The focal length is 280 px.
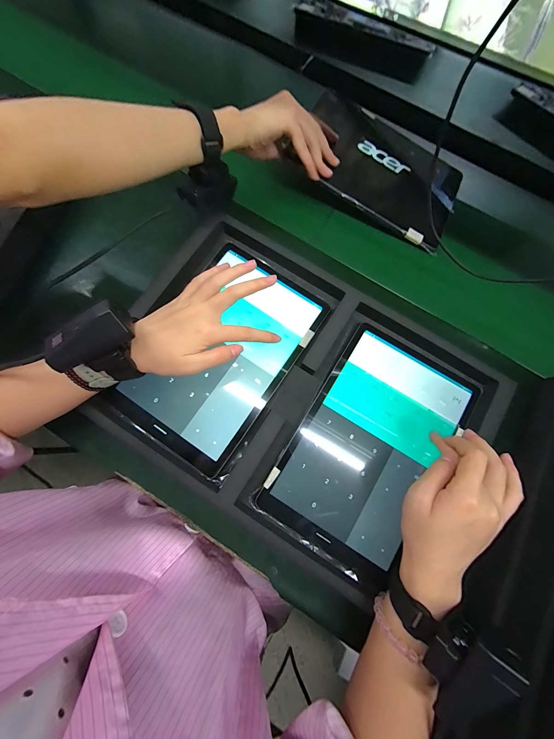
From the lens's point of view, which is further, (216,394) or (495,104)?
(495,104)

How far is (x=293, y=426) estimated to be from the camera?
324mm

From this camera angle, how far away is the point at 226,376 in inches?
13.16

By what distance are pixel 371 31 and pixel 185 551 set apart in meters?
0.846

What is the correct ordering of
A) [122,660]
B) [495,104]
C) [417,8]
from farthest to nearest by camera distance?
[495,104] → [417,8] → [122,660]

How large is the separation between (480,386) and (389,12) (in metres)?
0.521

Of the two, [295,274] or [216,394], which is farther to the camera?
[295,274]

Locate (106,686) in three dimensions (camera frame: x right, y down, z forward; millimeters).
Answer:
(-105, 195, 171)

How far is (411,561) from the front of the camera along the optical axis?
0.236 m

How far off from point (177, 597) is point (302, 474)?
0.160 m

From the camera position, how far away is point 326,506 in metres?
0.307

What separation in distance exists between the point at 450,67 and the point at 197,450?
765mm

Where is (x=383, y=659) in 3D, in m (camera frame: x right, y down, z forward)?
(0.092, 0.251, 0.241)

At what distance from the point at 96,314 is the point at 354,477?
0.979 ft

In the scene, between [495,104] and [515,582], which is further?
[495,104]

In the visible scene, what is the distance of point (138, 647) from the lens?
21.3 cm

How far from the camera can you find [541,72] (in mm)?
356

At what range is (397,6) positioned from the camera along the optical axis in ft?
1.222

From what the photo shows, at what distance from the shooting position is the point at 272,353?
344 millimetres

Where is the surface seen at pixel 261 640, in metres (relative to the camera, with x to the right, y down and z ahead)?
(-0.017, 0.298, 0.306)

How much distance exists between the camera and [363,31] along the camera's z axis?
1.607 ft

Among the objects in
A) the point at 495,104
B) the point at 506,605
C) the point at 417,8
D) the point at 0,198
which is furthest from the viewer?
the point at 495,104

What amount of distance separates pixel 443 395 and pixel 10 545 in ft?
1.442
